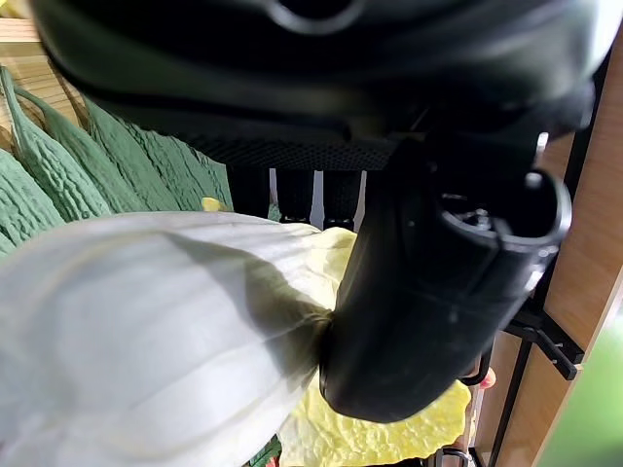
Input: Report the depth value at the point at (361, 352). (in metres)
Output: Roughly 0.073 m
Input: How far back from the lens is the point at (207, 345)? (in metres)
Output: Roughly 0.076 m
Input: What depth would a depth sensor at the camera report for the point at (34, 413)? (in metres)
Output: Roughly 0.064 m
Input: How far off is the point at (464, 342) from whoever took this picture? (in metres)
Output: Roughly 0.063 m
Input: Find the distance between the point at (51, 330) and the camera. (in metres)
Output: Roughly 0.069 m
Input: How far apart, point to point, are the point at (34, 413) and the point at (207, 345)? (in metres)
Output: Roughly 0.037 m
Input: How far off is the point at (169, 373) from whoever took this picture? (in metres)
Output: Roughly 0.070 m
